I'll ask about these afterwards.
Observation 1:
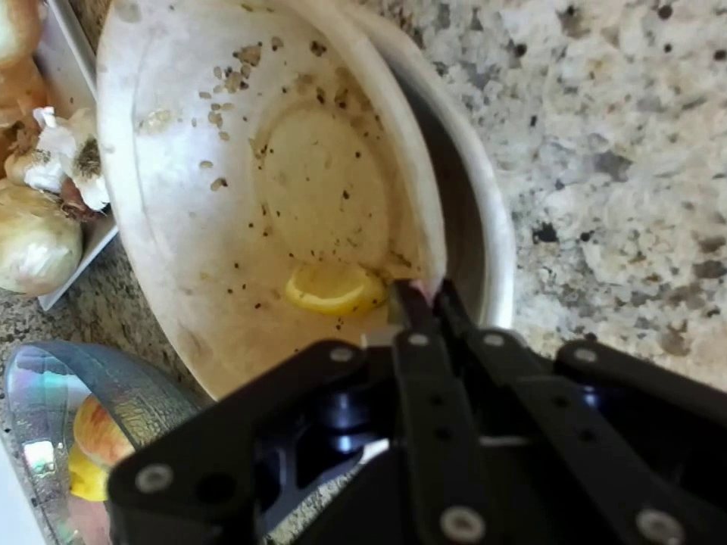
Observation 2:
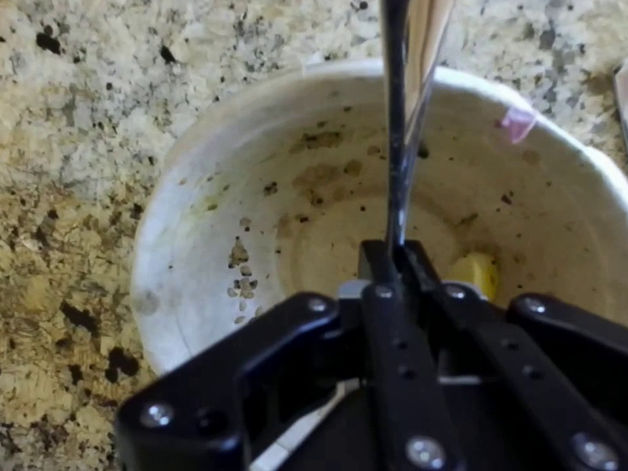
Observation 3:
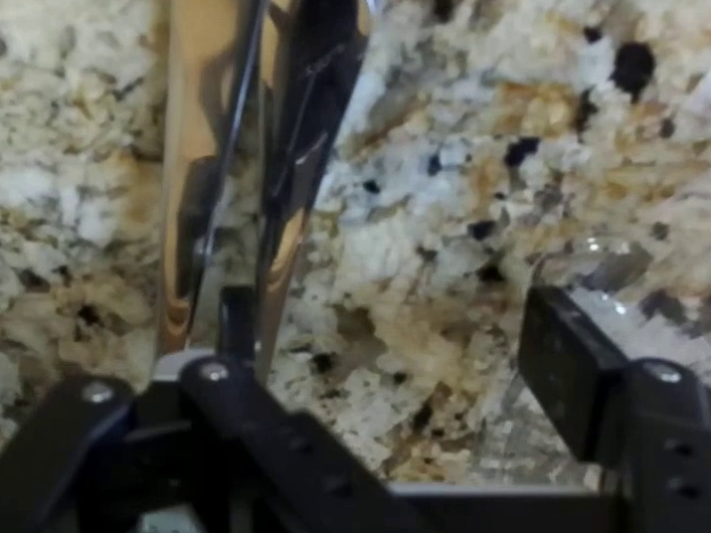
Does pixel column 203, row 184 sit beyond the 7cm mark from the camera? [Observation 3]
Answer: Yes.
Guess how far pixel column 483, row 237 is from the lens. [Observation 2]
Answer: 22.3cm.
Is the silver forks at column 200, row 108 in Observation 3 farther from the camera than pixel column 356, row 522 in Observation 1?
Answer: Yes.
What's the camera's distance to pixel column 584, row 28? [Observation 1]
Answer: 20.4cm.
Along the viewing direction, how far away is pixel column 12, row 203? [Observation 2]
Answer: 31.0cm.
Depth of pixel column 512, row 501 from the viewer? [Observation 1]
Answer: 8.4cm.
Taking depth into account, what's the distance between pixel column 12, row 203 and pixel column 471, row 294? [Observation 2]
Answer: 30.3cm.
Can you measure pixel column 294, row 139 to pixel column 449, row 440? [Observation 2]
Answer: 14.7cm.
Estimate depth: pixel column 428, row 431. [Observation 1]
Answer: 9.0cm.
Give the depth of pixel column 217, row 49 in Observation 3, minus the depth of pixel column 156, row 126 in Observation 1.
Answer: -9.9cm.
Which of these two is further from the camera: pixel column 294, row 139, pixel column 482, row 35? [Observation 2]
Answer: Pixel column 482, row 35.
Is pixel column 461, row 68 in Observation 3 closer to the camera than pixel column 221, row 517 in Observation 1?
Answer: No.
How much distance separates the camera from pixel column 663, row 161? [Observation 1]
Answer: 20.1cm.
